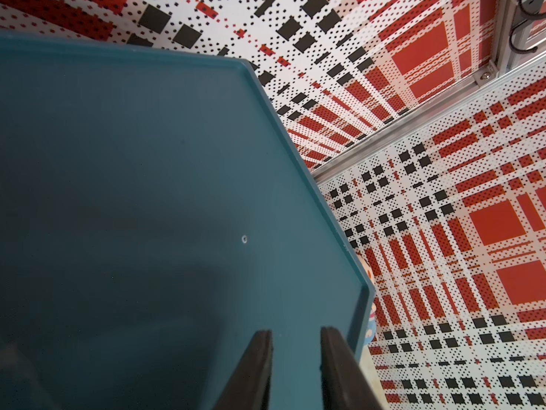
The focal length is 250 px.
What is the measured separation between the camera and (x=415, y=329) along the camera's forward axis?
56.9 cm

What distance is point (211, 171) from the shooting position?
0.427ft

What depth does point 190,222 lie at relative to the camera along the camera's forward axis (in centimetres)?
11.4

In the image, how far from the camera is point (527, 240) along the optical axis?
0.435 m

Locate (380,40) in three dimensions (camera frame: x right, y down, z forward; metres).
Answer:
(0.140, -0.200, 0.309)

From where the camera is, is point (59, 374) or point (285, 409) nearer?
point (59, 374)

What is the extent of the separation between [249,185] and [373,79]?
346 mm

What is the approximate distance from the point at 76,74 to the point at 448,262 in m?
0.645

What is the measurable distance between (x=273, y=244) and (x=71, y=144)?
0.095 meters

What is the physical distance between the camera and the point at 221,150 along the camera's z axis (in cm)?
14.0

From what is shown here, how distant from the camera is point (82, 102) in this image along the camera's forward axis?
9.9cm

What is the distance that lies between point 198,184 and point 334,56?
0.935ft

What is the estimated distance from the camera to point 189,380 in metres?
0.094

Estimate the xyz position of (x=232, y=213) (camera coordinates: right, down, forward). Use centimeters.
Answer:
(-2.0, 0.4, 13.1)

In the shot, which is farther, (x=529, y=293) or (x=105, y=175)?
(x=529, y=293)

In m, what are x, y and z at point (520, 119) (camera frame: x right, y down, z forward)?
(0.470, -0.151, 0.432)

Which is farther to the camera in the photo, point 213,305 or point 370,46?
point 370,46

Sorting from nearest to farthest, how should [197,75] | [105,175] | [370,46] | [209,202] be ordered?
1. [105,175]
2. [209,202]
3. [197,75]
4. [370,46]

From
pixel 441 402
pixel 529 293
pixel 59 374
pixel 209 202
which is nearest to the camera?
pixel 59 374

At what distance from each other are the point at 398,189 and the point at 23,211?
627 mm

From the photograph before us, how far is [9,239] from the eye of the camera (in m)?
0.078

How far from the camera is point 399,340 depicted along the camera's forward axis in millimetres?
593
